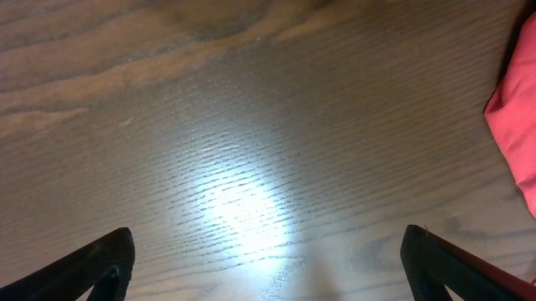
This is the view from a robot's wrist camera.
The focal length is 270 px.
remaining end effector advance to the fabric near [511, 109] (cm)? Still 11.7 cm.
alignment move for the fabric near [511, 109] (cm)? 17.6 cm to the right and 1.7 cm up.
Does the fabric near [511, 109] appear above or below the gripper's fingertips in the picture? In the picture, the fabric near [511, 109] is above the gripper's fingertips.
